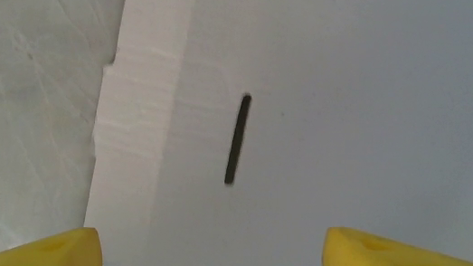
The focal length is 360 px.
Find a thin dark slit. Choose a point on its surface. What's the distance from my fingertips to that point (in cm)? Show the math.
Where the fingertips would meet: pixel (212, 246), depth ≈ 9.3 cm
Thin dark slit: pixel (237, 139), depth ≈ 17.8 cm
Ahead = object depth − fingertip depth = 17.8 − 9.3 = 8.5 cm
Right of the fingertips ≈ 1.3 cm
Down from the fingertips ≈ -2.2 cm
Distance = √(ahead² + right² + down²) = √(8.5² + 1.3² + (-2.2)²) = 8.9 cm
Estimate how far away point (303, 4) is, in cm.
17.7
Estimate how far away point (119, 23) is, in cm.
14.9
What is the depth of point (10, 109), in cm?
14.0
